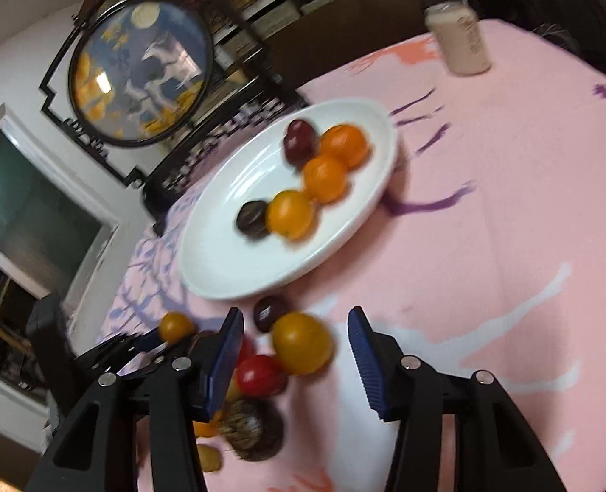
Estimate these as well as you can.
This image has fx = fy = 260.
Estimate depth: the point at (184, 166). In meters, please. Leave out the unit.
0.47
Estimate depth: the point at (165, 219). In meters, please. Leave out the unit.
0.50
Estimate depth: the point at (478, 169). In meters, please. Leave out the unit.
0.15
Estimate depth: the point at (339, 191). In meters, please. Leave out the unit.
0.20
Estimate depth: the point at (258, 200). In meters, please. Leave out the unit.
0.24
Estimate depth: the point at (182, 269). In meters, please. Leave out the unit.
0.24
